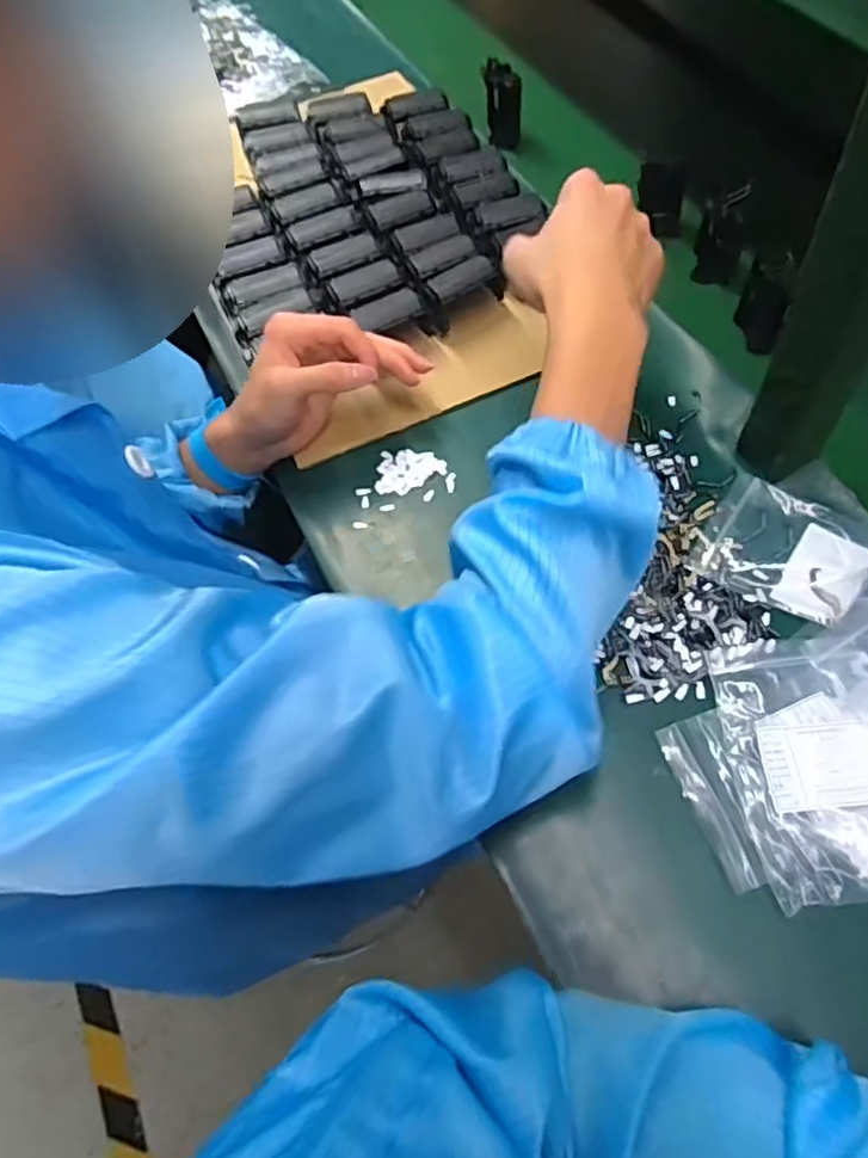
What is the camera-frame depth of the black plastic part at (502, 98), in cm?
76.5
